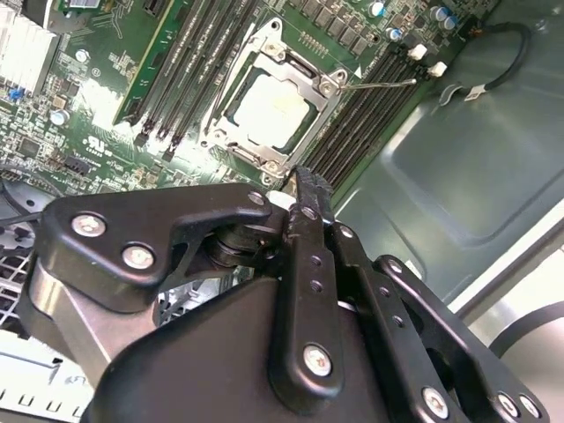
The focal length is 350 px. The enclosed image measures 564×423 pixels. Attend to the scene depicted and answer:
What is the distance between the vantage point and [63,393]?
253mm

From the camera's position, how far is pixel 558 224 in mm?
139

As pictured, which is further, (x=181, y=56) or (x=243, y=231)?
(x=181, y=56)

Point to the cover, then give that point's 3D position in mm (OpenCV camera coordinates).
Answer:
[271, 110], at (-6, -69, 244)

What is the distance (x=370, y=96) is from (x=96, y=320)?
23.7cm

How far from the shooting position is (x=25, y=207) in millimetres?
276

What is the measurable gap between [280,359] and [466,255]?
0.457ft

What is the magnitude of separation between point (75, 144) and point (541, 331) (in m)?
0.385

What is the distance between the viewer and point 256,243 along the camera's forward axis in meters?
0.111

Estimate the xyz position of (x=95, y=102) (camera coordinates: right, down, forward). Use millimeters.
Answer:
(-125, -73, 234)

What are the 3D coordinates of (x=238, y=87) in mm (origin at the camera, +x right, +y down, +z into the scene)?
(-28, -82, 236)

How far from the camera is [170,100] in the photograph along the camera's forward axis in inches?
9.32

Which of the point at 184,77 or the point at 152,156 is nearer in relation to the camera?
the point at 184,77

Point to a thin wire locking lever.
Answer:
(379, 85)

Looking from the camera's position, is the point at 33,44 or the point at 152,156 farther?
the point at 152,156

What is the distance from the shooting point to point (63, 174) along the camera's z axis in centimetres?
25.6

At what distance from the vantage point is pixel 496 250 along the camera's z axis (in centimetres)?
15.1

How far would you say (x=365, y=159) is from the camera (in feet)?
0.915

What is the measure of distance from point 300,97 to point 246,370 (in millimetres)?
210
